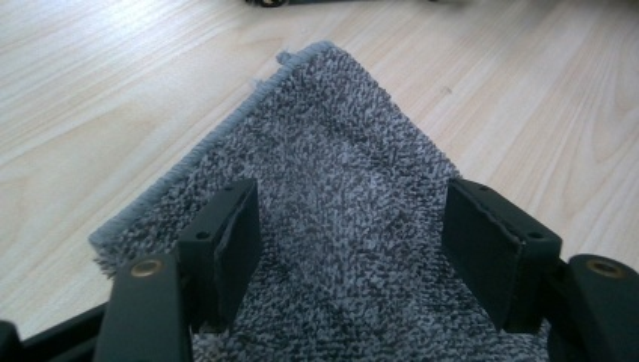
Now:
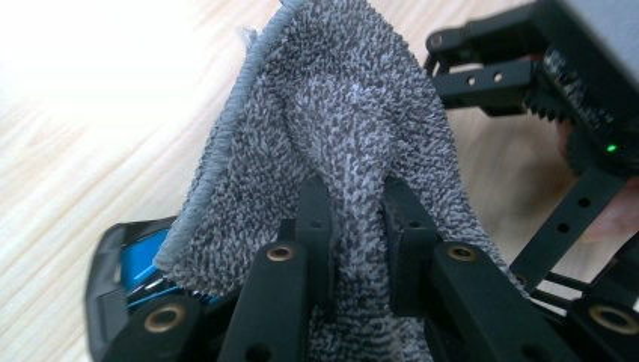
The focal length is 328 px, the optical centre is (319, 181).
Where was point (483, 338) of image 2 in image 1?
on the gripper
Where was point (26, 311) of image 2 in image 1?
out of view
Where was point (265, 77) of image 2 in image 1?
moved
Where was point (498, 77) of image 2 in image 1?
moved
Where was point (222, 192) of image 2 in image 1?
moved
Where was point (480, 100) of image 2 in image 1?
moved
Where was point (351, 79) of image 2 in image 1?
moved
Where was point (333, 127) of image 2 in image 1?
moved
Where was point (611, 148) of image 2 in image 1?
moved
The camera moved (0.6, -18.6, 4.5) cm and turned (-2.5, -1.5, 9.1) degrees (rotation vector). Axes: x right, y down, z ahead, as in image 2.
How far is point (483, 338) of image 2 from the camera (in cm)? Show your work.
In image 1: it moves with the camera, so can't triangulate
Depth ≈ 4.8 cm
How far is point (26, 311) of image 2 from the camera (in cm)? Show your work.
In image 1: out of view, so can't triangulate
Depth ≈ 15.1 cm
